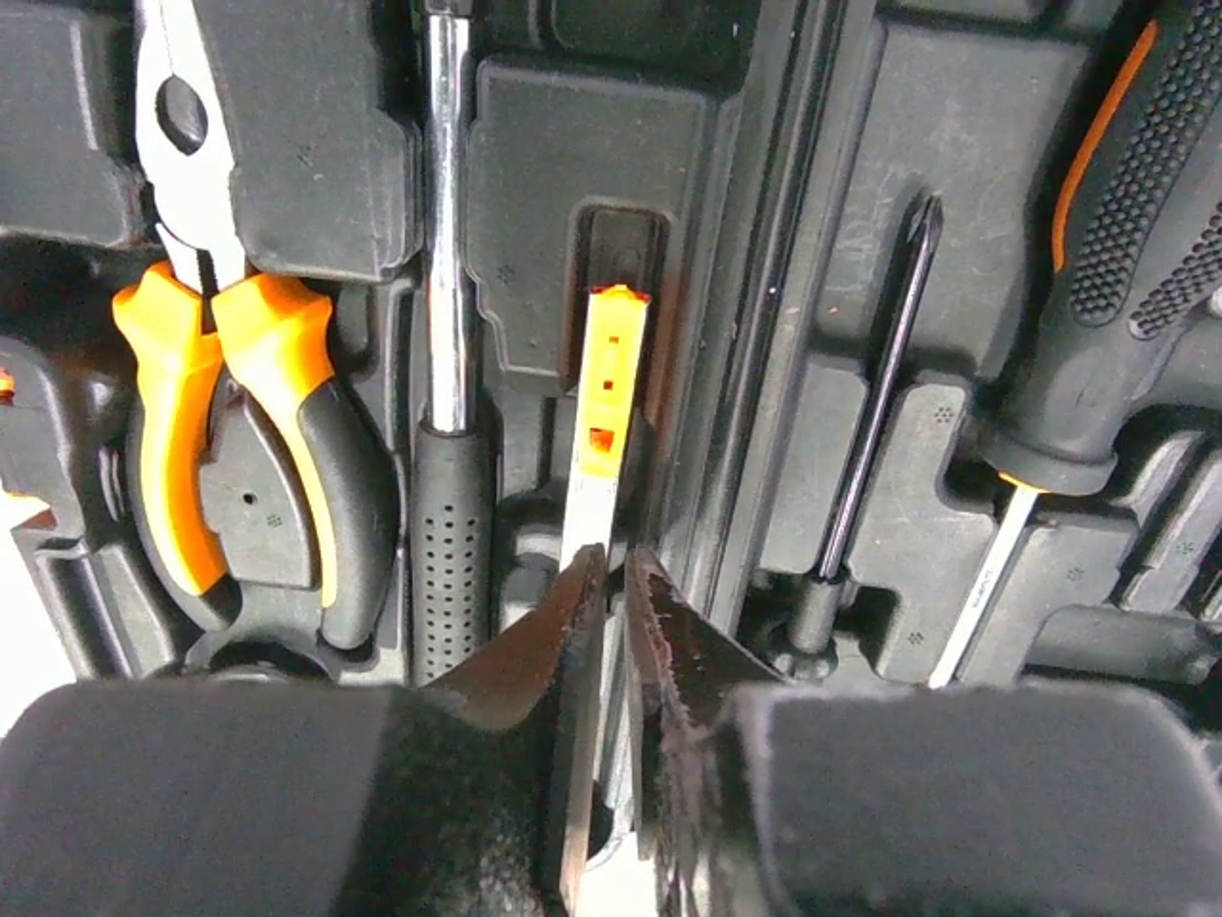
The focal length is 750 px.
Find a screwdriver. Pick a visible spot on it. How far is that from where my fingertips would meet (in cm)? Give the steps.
Where the fingertips would meet: at (614, 560), depth: about 14.9 cm
Screwdriver: at (821, 600), depth: about 16.9 cm
Ahead = object depth - fingertip depth = 16.9 - 14.9 = 2.0 cm
Right of the fingertips: about 4.7 cm
Down from the fingertips: about 1.2 cm
Total distance = sqrt(ahead^2 + right^2 + down^2) = sqrt(2.0^2 + 4.7^2 + 1.2^2) = 5.2 cm
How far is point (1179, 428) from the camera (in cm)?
15.2
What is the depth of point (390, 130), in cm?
12.5
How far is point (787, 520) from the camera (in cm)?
16.0
